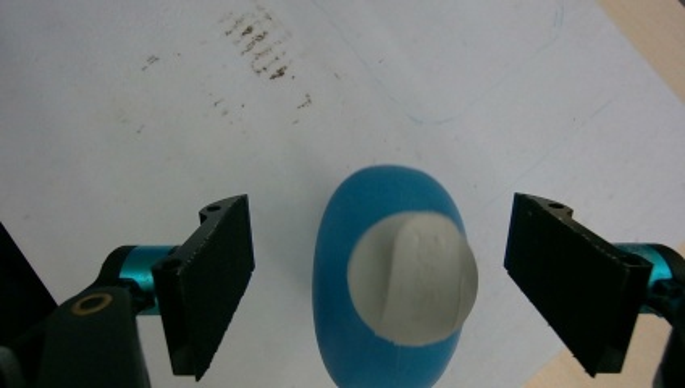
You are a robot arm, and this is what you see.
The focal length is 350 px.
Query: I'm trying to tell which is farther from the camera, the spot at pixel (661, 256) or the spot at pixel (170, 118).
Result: The spot at pixel (170, 118).
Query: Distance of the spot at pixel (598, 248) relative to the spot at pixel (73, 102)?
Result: 34.7 centimetres.
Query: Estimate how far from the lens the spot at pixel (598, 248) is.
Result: 7.1 centimetres.
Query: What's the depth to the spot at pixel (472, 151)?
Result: 28.6 centimetres.
